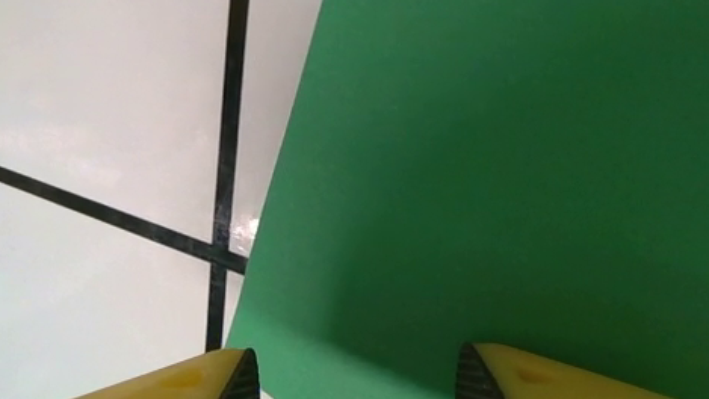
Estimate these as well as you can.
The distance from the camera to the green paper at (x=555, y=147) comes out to 3.3 inches.
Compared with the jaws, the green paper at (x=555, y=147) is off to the right.
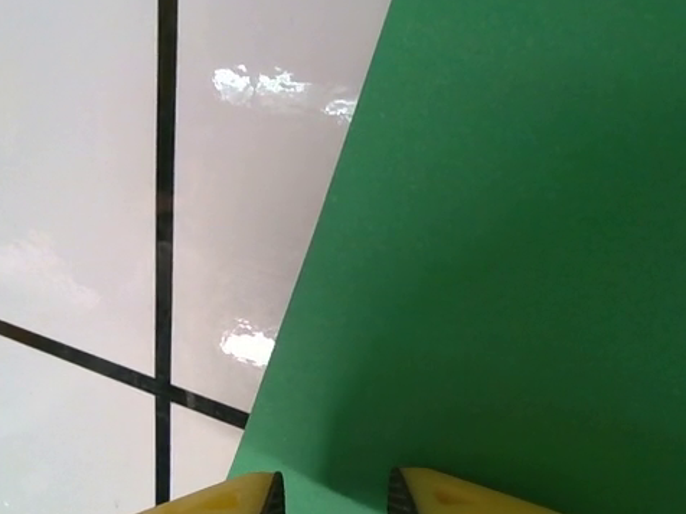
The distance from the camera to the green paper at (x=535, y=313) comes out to 3.0 inches.
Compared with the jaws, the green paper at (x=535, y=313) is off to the right.
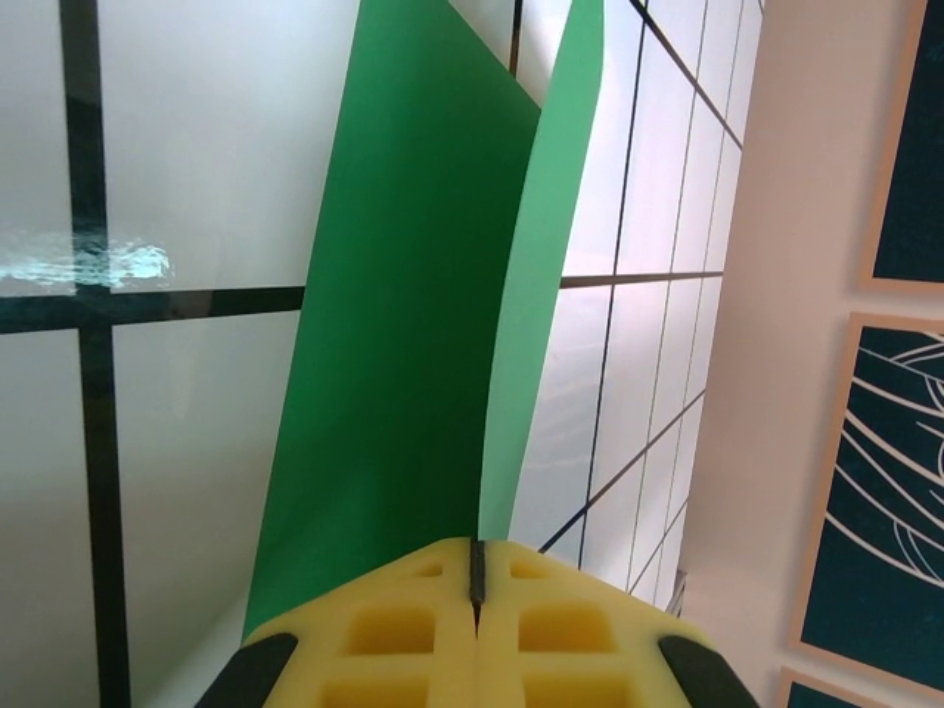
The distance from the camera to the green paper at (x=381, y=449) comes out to 4.3 inches.
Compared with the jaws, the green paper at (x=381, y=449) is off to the left.
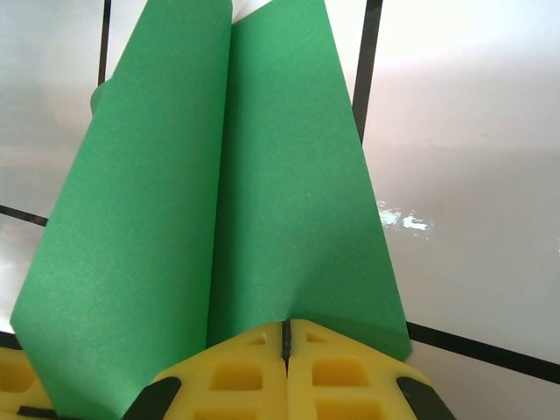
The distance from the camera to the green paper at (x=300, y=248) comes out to 3.5 inches.
